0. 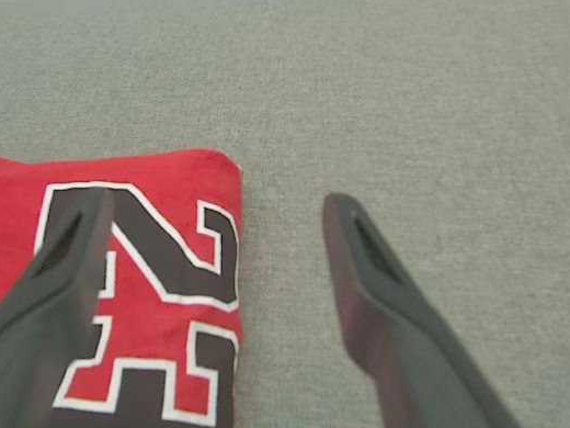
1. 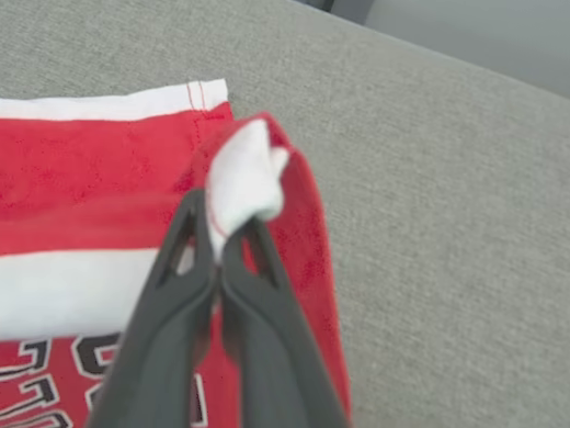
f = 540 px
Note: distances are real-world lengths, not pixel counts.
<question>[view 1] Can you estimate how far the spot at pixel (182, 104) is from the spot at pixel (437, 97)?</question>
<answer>I get 5.0 in.</answer>
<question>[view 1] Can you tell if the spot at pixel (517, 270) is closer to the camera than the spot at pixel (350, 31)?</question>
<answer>yep</answer>
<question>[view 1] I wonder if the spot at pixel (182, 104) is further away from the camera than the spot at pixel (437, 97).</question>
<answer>nope</answer>
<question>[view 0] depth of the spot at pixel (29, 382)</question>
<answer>2.7 in from the camera.</answer>
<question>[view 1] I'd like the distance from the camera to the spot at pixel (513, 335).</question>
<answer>The camera is 8.6 in from the spot at pixel (513, 335).</answer>
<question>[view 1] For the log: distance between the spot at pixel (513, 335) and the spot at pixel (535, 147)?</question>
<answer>Best guess: 3.8 in.</answer>
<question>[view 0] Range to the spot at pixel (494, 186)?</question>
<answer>I'd say 9.3 in.</answer>
